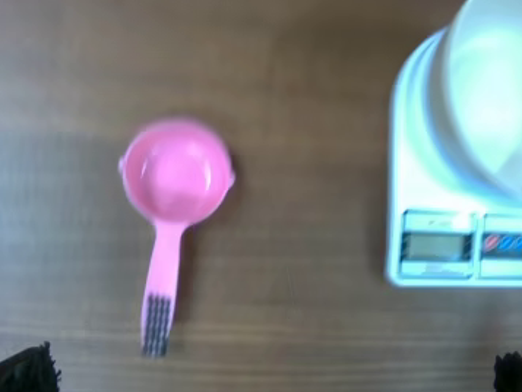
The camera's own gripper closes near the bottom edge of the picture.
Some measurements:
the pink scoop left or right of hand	left
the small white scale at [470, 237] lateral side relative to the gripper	right
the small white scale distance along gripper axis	27.1 centimetres
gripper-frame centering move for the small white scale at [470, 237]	right: 15.0 centimetres, down: 12.1 centimetres
